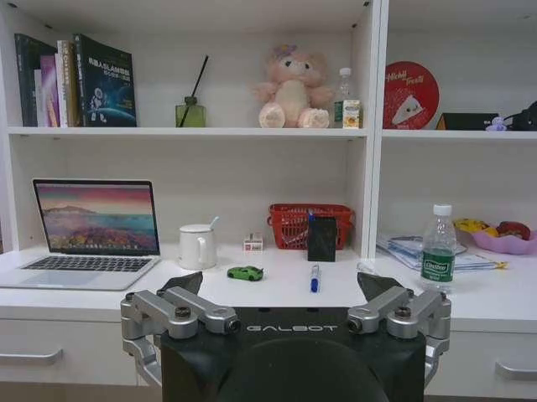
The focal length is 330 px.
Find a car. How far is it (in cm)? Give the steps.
Position in the image: (245, 273)
Edges: (226, 273), (263, 273)
Size in pixels = 263 - 226 = 37 px
Actual size ≈ 7.8 cm
Depth = focal length · actual size / size in pixels = 330 · 7.8 / 37 = 69.6 cm
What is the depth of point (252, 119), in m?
1.010
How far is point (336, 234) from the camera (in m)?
0.789
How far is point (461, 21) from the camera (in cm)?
86.2
